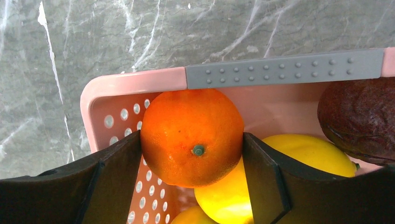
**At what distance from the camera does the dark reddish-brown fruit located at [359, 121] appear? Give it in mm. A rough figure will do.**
113

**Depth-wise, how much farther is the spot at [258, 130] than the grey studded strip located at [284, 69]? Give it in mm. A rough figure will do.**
94

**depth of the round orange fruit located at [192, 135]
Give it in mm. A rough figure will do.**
115

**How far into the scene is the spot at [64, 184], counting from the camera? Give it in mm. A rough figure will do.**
60

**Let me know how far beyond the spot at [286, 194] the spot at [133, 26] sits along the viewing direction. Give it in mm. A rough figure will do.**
110

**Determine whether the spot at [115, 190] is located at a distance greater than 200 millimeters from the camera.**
no

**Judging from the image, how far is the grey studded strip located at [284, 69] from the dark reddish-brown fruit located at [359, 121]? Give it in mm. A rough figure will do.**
66

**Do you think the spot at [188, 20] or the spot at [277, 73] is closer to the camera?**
spot at [277, 73]

